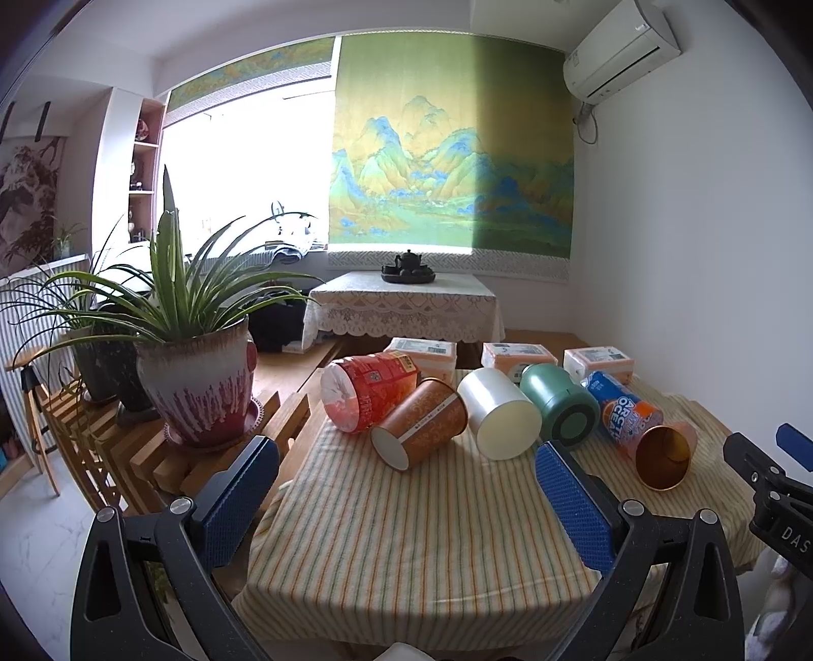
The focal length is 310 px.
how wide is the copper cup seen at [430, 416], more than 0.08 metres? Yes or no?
no
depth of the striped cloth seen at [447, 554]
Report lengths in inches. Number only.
8.2
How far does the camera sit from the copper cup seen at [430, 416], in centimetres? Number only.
30.2
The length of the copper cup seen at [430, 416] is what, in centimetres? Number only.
10.4
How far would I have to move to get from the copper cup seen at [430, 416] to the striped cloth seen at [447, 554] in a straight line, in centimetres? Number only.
13.5
